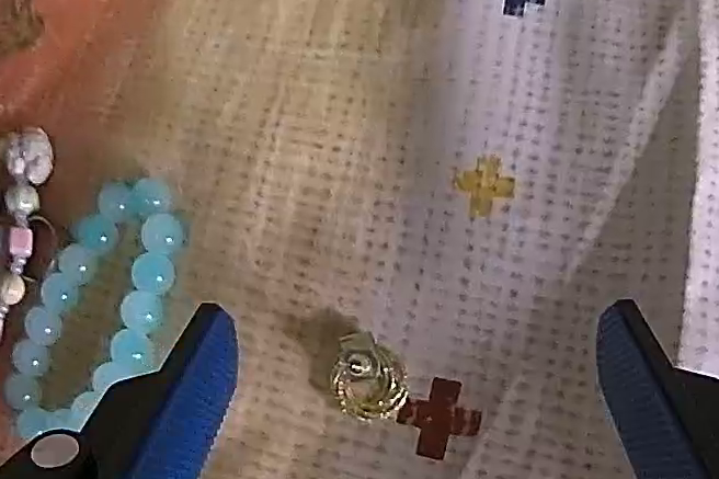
What gripper opening do I need for the small gold charm, in inches?
Answer: About 0.7 inches.
Depth of the dark red cross at (x=432, y=413) from the viewer, in inches?
Answer: About 5.9 inches.
